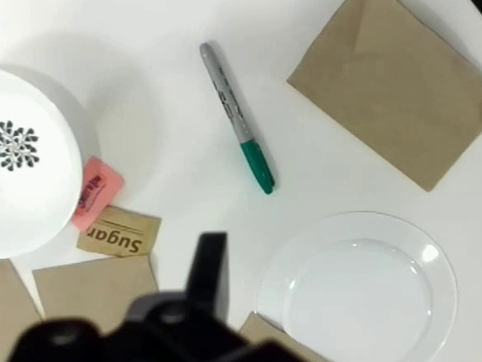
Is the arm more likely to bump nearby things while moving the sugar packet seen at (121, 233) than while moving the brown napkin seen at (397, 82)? No
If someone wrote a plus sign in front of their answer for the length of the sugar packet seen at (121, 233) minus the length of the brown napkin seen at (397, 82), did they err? Yes
